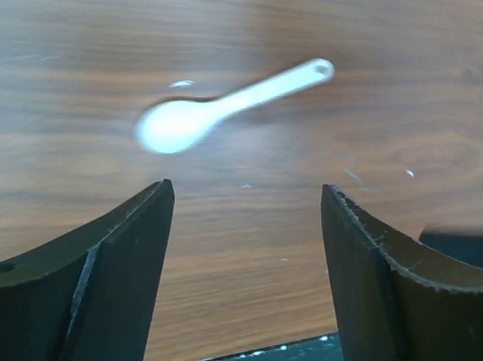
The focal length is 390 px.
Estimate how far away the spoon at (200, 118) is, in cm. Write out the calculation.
True span ≈ 12.6 cm
Edges: (136, 137), (315, 85)
Apparent span = √((315 - 136)² + (137 - 85)²) = 186 px
Distance = focal length · true span / apparent span = 390 · 12.6 / 186 = 26.4 cm
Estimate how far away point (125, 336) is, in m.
0.10
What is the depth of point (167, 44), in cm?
23.5
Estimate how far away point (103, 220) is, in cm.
10.3
